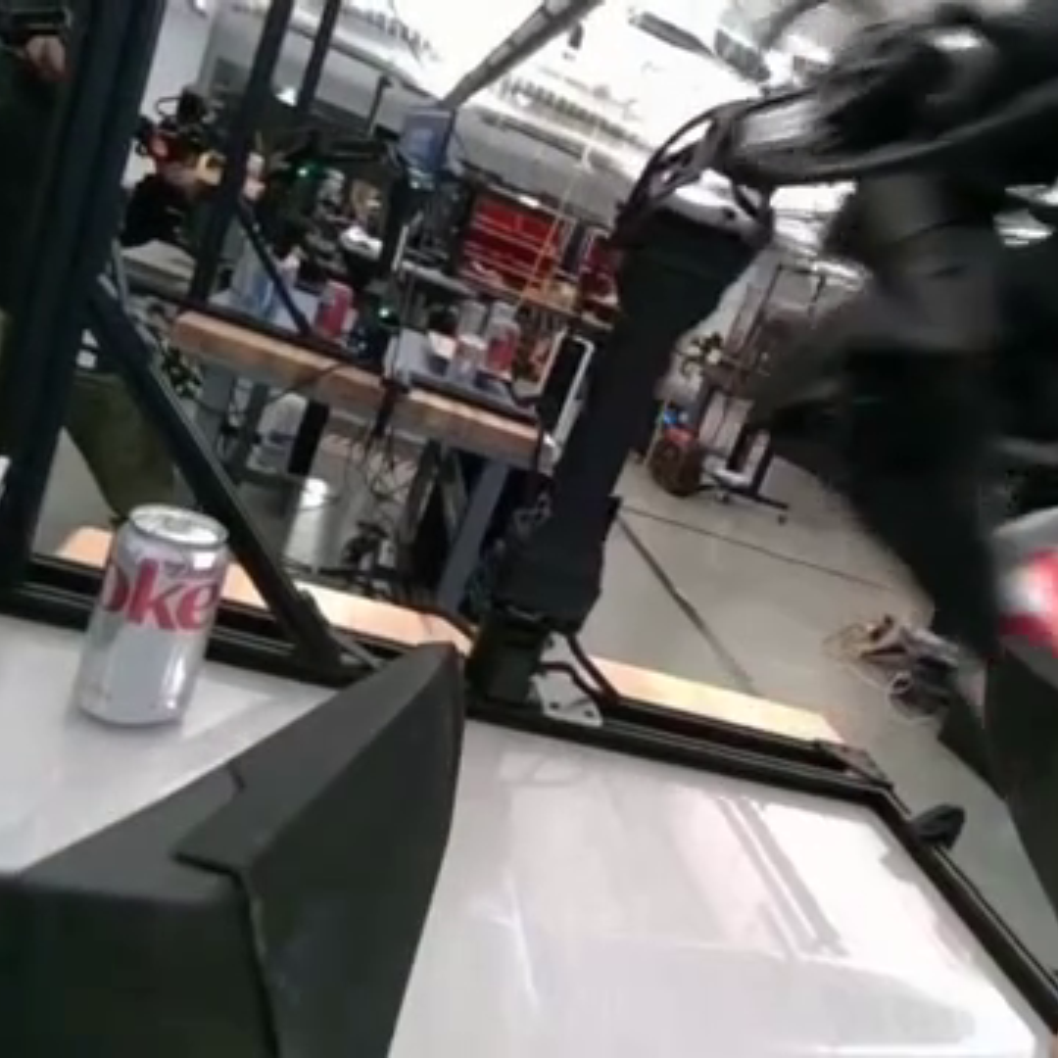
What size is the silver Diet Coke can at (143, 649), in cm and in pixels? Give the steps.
Actual size: about 12.9 cm
Edges: (123, 725), (182, 510)
Size in pixels = sqrt((182 - 123)^2 + (725 - 510)^2) = 223 px
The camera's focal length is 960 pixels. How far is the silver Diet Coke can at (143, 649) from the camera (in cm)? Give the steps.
Depth = focal length * actual size / size in pixels = 960 * 12.9 / 223 = 55.5 cm
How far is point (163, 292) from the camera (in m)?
1.862
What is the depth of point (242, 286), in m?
2.019
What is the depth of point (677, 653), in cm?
321.3
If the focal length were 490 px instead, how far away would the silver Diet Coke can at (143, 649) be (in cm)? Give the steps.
Depth = focal length * actual size / size in pixels = 490 * 12.9 / 223 = 28.3 cm
